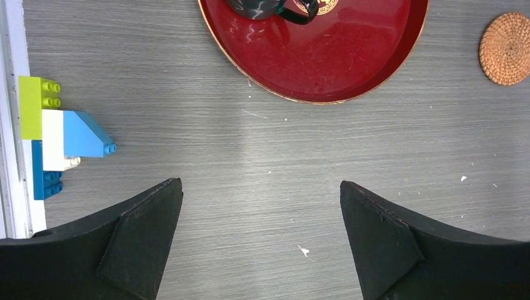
What is the current distance between the fingertips and the red tray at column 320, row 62?
approximately 10.1 inches
